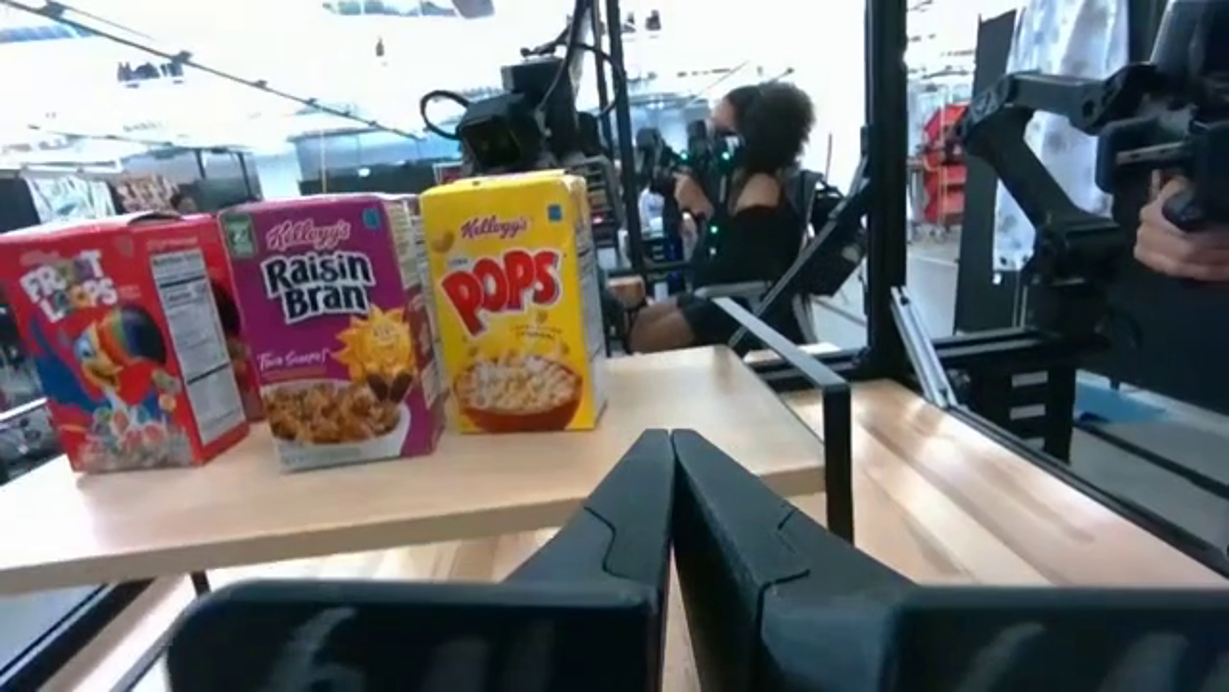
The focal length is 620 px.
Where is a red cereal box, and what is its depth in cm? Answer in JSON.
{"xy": [121, 343], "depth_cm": 30.0}
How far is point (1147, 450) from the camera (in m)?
2.140
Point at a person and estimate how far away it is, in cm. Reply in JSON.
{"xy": [759, 200], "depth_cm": 190.4}
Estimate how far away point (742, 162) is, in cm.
190.6
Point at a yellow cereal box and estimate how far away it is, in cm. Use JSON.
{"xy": [513, 296], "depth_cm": 29.7}
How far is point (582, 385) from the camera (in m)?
0.303
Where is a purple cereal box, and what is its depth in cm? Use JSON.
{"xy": [337, 327], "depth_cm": 28.2}
